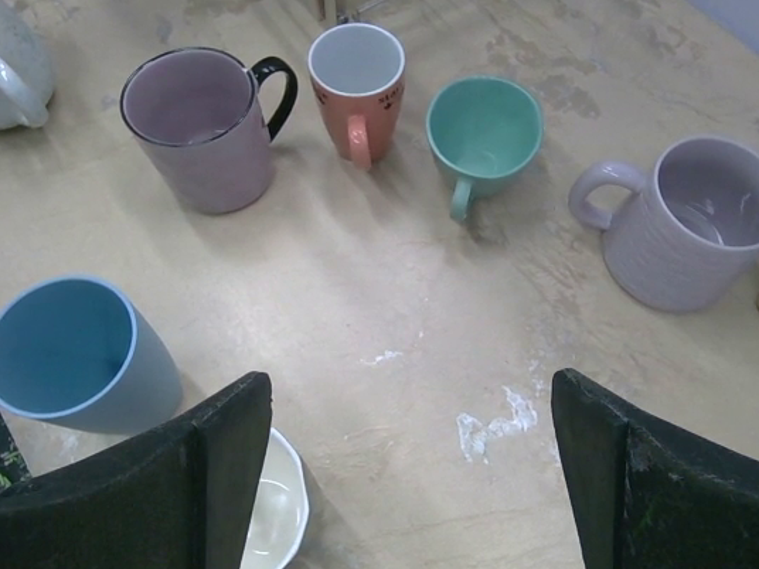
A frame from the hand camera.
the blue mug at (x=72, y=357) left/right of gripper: left
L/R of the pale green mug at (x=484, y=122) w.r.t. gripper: right
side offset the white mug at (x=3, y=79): left by 28.9 cm
